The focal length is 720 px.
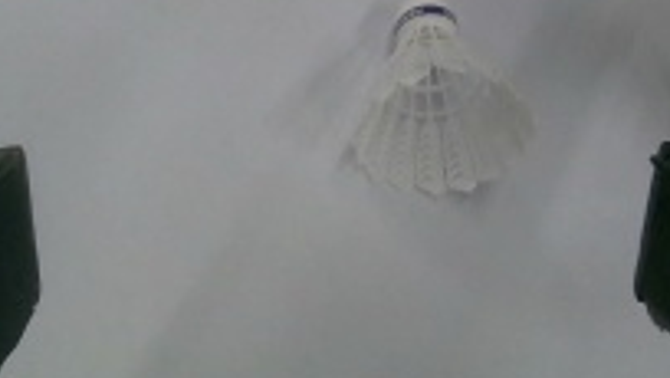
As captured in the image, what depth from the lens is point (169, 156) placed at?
0.249m

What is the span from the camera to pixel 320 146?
0.900ft

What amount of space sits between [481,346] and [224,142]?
119 mm

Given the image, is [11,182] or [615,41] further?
[615,41]

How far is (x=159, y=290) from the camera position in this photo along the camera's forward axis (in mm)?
232

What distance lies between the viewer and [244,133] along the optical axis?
26.4cm

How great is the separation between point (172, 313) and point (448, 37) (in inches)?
5.47

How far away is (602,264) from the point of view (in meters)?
0.303

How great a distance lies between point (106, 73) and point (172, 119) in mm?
29

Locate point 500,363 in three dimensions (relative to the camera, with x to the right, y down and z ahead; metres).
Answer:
(0.059, 0.062, 0.270)

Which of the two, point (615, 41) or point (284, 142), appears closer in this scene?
point (284, 142)

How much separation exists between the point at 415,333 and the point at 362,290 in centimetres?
2.4

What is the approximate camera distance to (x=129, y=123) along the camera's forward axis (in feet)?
0.814

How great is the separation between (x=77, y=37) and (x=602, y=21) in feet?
0.815

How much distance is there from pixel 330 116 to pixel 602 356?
0.455 ft

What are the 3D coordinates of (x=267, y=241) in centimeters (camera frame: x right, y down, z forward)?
(-2.4, 1.8, 25.3)

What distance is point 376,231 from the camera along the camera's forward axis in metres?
0.270

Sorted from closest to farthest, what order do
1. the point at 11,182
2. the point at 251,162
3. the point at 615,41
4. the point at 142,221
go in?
the point at 11,182
the point at 142,221
the point at 251,162
the point at 615,41

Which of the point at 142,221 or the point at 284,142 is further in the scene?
the point at 284,142

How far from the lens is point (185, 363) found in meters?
0.227

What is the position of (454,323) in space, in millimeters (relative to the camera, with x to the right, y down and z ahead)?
(42, 48, 269)

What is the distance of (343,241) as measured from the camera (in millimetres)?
264

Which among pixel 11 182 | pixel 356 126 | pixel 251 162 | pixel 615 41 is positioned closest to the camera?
pixel 11 182
